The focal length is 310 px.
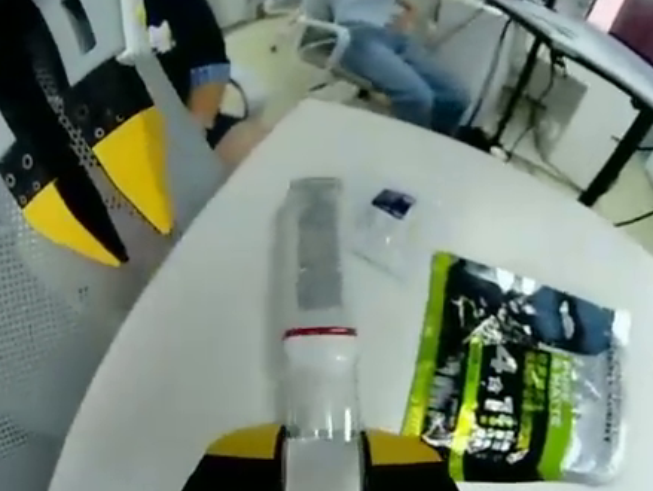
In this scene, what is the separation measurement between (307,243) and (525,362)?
0.412 ft

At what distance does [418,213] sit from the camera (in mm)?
185

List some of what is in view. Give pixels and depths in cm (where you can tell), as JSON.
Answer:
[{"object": "white table", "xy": [183, 405], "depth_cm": 11.4}, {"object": "small clear sachet", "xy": [390, 219]}, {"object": "clear bottle", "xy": [314, 299]}]

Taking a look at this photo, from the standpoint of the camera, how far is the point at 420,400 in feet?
0.397

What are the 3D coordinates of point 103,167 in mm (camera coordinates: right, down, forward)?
(-73, -28, 83)

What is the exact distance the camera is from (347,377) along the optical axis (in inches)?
4.29

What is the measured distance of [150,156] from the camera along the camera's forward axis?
0.297 feet

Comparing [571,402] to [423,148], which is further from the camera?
[423,148]

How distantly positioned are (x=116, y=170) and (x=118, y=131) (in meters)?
0.013

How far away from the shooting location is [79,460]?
0.088 metres

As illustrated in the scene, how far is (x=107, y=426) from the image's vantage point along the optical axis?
0.102 meters

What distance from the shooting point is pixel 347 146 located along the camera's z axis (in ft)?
0.723

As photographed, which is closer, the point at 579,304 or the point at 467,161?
the point at 579,304

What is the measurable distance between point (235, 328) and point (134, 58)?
0.120m

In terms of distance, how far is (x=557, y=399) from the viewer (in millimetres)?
117

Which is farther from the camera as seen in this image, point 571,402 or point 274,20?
point 274,20

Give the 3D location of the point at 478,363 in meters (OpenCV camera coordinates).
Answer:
(0.073, 0.055, 0.130)

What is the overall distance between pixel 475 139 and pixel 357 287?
4.653 ft
